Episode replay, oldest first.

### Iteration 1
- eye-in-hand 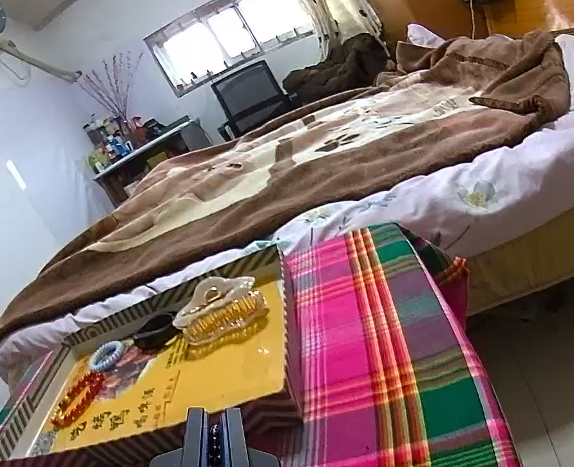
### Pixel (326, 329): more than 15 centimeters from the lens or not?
yes

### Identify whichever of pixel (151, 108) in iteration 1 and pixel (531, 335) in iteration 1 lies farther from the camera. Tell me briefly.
Pixel (151, 108) in iteration 1.


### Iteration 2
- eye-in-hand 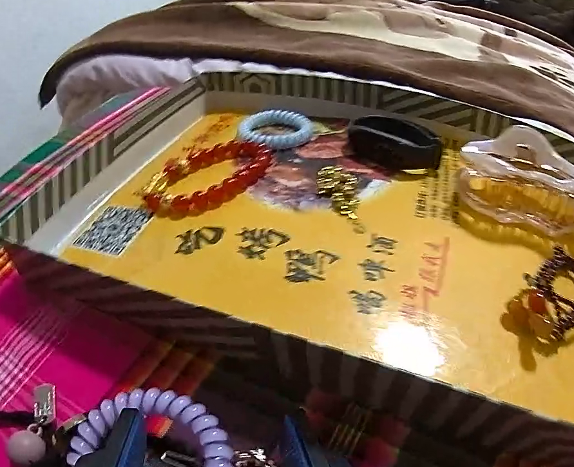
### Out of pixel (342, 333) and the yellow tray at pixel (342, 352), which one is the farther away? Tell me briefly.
The farther one is pixel (342, 333).

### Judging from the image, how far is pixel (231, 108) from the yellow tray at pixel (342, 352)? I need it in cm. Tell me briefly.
My estimate is 26.4 centimeters.

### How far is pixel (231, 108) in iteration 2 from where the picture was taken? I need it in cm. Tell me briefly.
Pixel (231, 108) in iteration 2 sits about 32.2 centimeters away.

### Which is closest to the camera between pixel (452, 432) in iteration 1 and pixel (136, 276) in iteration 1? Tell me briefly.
Pixel (452, 432) in iteration 1, it seems.


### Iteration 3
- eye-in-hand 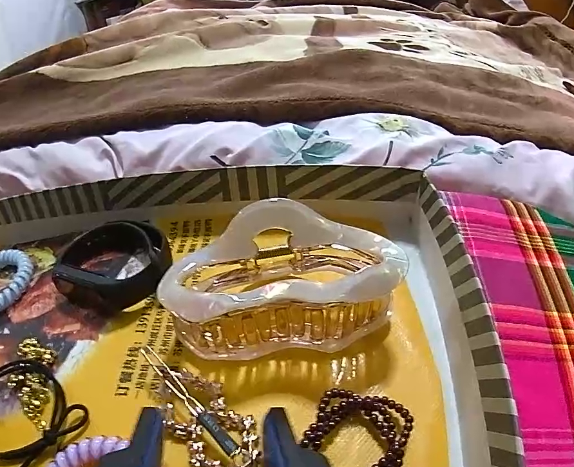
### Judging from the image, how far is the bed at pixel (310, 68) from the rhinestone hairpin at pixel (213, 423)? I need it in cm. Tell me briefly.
Looks like 59.1 centimeters.

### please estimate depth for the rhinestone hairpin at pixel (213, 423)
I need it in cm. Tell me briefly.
Somewhere near 12.4 centimeters.

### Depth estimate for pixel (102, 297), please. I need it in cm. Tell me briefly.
Pixel (102, 297) sits about 15.9 centimeters away.

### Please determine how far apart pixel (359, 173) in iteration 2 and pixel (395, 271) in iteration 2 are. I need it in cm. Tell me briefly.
My estimate is 8.0 centimeters.

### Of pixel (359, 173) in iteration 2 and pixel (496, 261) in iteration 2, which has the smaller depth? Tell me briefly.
The closer one is pixel (496, 261) in iteration 2.

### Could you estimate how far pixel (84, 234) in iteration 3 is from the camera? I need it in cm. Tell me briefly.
Close to 19.7 centimeters.

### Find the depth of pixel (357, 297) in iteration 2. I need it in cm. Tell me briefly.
16.2 centimeters from the camera.

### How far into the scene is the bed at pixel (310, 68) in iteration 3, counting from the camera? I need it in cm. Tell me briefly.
It's roughly 60.7 centimeters from the lens.

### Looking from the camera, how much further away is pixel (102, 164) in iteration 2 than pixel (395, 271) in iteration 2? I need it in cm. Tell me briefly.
Roughly 5.4 centimeters farther from the camera.

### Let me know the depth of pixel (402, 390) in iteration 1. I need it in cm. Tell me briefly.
The camera is 23.3 centimeters from pixel (402, 390) in iteration 1.

